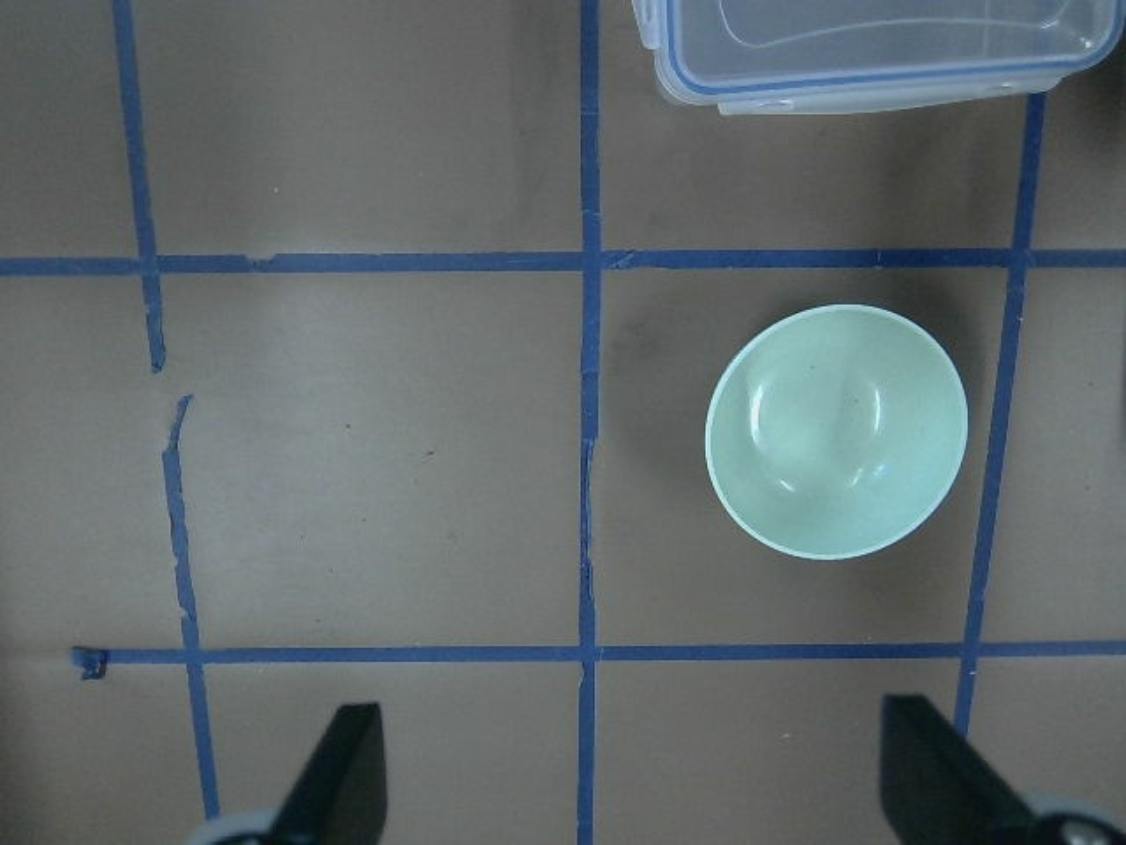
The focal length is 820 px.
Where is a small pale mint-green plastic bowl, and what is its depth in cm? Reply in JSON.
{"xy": [838, 414], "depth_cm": 46.5}
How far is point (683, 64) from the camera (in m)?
0.355
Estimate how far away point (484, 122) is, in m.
0.434
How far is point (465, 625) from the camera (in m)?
0.501
